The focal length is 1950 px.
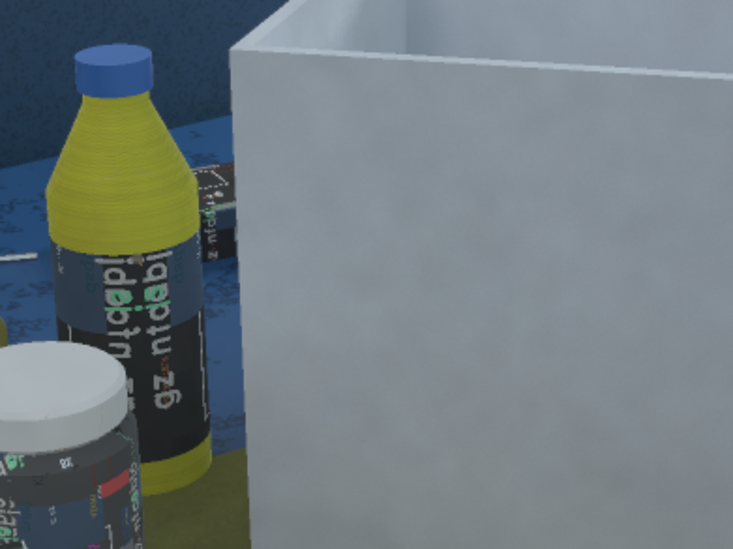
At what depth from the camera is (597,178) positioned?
1.943 ft

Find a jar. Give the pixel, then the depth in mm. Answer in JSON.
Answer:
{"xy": [60, 495], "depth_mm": 611}

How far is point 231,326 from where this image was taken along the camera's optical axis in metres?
0.958

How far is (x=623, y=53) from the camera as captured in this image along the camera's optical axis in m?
0.777

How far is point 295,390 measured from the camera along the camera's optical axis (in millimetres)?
649

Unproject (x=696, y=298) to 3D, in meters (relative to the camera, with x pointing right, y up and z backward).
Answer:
(0.101, -0.007, -0.598)

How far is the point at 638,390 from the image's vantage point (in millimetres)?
615

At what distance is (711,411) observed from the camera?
2.003 feet

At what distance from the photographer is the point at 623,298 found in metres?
0.604

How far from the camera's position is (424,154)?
0.605m
